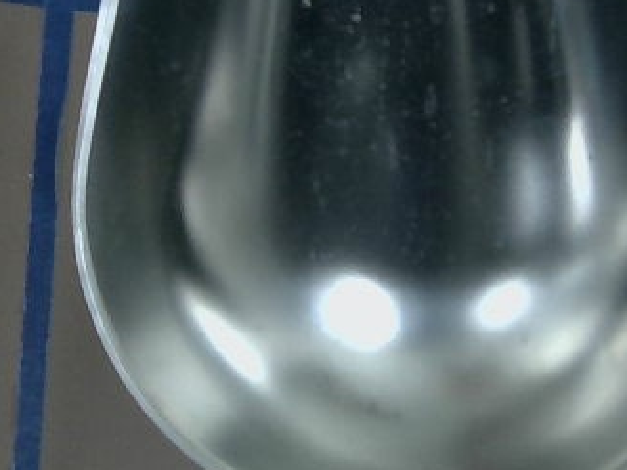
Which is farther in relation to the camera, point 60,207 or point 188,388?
point 60,207

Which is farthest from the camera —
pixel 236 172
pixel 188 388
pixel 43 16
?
pixel 43 16

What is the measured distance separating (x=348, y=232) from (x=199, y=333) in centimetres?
3.2

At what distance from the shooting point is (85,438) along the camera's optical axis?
317 mm

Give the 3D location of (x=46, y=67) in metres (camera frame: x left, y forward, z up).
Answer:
(0.087, 0.288, 0.055)

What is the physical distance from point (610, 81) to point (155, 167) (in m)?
0.085

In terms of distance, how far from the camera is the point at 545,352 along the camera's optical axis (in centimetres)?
14.5

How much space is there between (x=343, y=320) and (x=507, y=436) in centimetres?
3.3

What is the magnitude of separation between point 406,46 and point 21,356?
0.666 ft

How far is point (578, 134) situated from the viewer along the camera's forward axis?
0.160 meters

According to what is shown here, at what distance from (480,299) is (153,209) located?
0.058 m

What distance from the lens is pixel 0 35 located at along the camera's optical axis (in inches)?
11.23

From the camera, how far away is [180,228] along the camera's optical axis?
15.1 centimetres

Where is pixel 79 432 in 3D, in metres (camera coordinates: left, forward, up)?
(0.082, 0.316, -0.070)

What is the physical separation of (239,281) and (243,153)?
2.4 centimetres

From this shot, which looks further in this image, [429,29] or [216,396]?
[429,29]

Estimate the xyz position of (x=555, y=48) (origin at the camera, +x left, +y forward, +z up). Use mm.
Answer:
(-45, 163, 35)

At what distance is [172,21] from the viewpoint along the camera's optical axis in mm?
157

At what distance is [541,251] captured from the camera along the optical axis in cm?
15.4

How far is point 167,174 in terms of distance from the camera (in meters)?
0.154

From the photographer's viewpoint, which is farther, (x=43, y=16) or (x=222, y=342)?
(x=43, y=16)

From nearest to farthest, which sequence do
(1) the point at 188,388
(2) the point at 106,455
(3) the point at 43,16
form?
(1) the point at 188,388 → (3) the point at 43,16 → (2) the point at 106,455

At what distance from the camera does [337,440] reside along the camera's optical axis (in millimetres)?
135
